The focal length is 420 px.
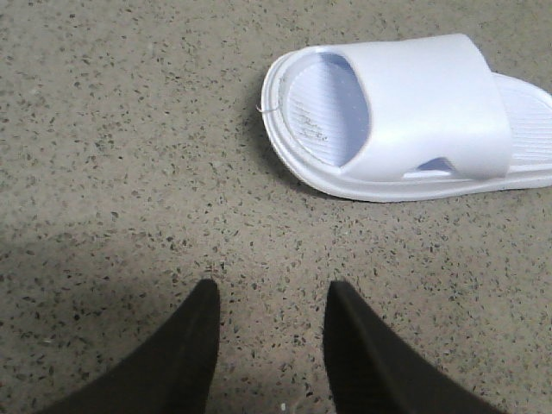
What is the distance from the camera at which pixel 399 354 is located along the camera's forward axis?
0.264 ft

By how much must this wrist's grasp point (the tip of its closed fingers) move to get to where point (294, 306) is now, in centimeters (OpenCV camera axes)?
(0.9, 2.2, 8.6)

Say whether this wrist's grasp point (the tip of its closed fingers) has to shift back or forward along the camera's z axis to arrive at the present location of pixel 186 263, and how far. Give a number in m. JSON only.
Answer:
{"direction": "forward", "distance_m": 0.075}

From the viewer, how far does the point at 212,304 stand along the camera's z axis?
11.0cm

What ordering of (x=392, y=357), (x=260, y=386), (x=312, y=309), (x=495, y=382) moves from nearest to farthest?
(x=392, y=357) < (x=260, y=386) < (x=312, y=309) < (x=495, y=382)

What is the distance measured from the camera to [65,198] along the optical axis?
0.183 m

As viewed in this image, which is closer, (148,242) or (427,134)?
(148,242)

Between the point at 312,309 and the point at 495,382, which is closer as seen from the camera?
the point at 312,309

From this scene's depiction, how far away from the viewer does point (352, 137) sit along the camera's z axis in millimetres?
219

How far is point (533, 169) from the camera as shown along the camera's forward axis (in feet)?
0.887

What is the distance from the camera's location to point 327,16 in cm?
29.9

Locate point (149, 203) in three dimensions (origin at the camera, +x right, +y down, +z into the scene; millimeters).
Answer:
(-59, 6, 196)

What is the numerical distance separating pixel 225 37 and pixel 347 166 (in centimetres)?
11.2

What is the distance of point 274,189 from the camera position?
0.737ft

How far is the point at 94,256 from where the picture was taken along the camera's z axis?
0.178 metres

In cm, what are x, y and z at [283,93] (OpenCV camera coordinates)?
(0.3, -4.9, 21.5)

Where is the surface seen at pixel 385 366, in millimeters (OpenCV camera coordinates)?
(20, 32, 78)

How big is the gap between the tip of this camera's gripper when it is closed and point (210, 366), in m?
0.025

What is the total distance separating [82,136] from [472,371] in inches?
8.96

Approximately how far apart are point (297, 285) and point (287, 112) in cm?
8.7

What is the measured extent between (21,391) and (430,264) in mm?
202

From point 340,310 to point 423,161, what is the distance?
0.434ft

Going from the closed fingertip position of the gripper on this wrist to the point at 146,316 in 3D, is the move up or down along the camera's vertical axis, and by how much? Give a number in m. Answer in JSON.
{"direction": "down", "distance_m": 0.019}

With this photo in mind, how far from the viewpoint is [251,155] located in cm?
22.8

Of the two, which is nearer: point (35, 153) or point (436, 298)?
point (35, 153)

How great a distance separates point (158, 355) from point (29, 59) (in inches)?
7.24

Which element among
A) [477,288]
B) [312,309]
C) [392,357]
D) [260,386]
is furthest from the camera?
[477,288]
